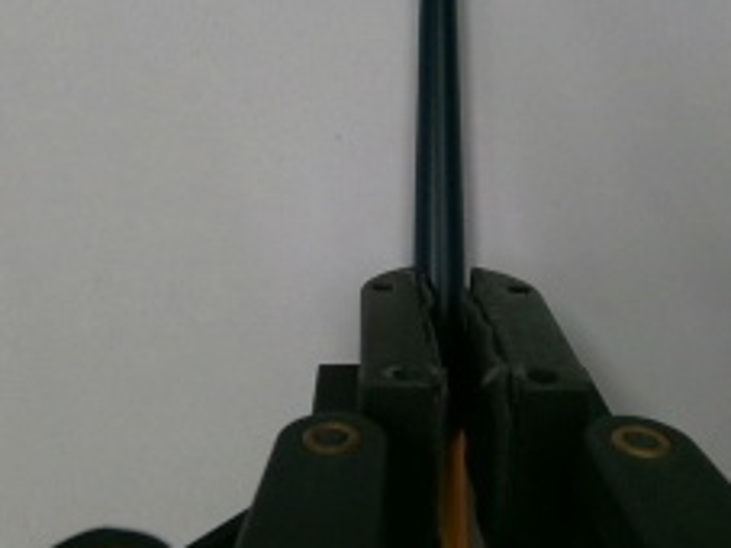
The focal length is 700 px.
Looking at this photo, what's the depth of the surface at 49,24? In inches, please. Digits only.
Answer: 5.1
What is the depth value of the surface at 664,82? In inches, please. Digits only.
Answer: 4.8
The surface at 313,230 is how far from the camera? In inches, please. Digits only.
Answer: 4.6
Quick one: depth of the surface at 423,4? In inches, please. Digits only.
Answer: 5.0
